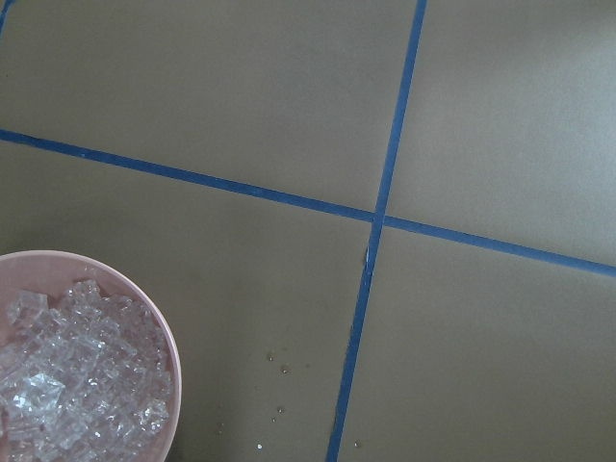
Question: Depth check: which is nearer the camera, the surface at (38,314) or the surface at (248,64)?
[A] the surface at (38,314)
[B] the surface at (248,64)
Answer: A

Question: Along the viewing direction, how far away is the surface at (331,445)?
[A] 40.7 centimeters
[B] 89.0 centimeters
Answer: A

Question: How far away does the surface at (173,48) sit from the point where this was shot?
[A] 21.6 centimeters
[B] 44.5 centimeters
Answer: B

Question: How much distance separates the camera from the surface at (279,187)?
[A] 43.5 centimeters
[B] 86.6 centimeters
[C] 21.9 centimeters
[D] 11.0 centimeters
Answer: A

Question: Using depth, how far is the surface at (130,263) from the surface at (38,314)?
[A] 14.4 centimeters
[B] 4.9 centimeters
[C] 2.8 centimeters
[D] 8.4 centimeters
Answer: D

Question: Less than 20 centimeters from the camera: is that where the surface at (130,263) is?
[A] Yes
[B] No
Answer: B

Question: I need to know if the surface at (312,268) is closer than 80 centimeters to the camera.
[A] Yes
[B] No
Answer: A

